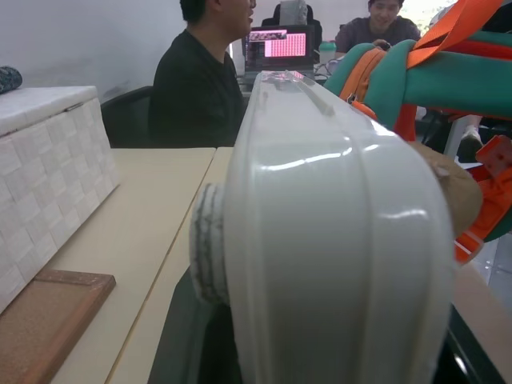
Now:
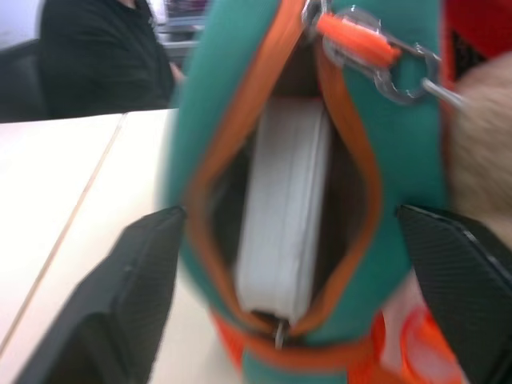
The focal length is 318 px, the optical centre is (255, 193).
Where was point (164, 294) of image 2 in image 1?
on the gripper
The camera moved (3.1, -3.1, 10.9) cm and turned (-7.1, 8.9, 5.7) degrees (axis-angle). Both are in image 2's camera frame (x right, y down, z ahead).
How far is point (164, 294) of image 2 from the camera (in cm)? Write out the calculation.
In image 1: it moves with the camera, so can't triangulate
Depth by eye ≈ 7.6 cm
